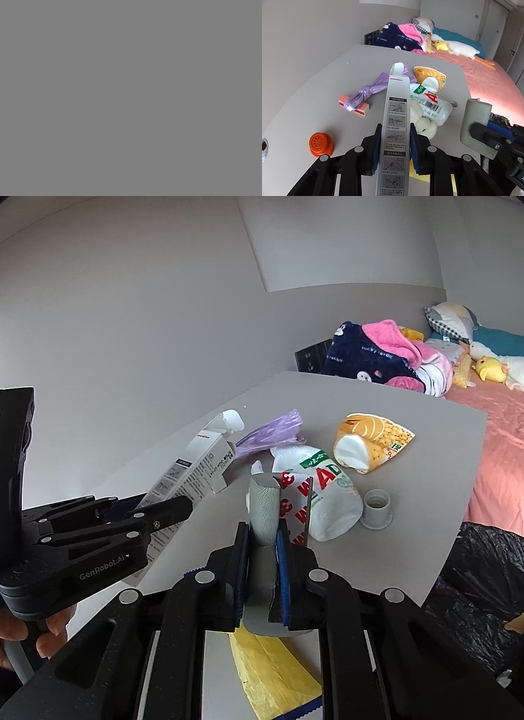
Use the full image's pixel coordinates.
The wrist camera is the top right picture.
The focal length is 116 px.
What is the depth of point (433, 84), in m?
0.269
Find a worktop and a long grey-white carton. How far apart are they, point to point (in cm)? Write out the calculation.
Worktop: pixel (302, 95), depth ≈ 24.0 cm
Long grey-white carton: pixel (396, 132), depth ≈ 10.0 cm
Offset across the image ≈ 26.3 cm
Depth offset = 24.0 - 10.0 = 14.0 cm
Total distance = √(offset across the image² + depth offset²) = √(26.3² + 14.0²) = 29.8 cm
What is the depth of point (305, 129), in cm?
17.9
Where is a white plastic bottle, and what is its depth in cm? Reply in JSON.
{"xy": [433, 106], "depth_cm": 20.7}
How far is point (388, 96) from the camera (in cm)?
12.2
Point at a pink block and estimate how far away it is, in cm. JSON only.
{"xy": [356, 108], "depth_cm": 19.3}
